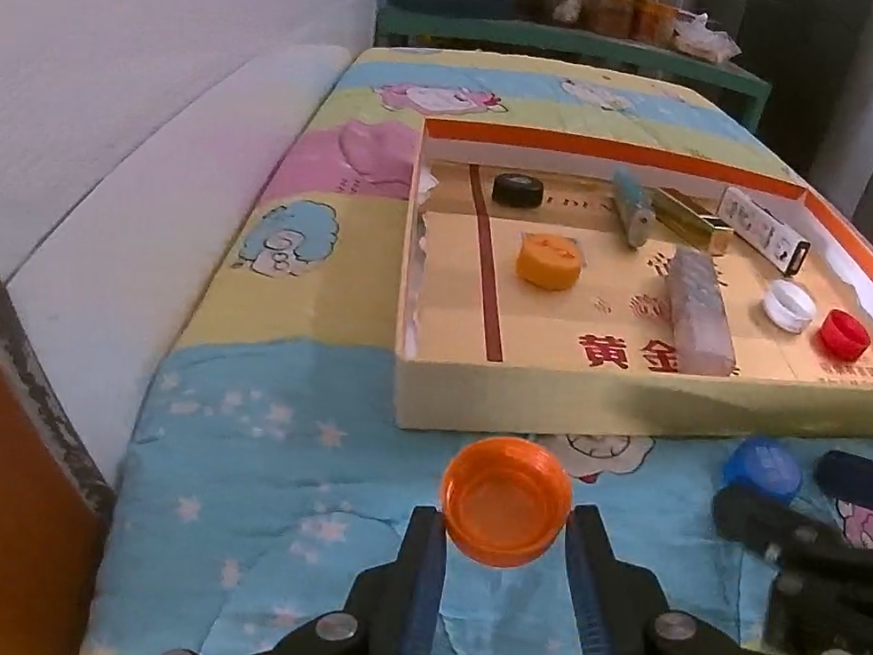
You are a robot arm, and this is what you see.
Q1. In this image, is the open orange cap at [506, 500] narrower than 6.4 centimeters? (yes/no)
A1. Yes.

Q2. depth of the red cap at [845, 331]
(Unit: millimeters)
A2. About 267 millimeters.

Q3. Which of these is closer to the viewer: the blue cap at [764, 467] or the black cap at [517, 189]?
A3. The blue cap.

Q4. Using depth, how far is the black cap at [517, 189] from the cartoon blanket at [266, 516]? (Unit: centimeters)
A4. About 22.3 centimeters.

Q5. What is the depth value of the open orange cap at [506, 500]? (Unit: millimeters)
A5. About 126 millimeters.

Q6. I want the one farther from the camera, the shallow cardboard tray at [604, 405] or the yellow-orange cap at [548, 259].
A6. The yellow-orange cap.

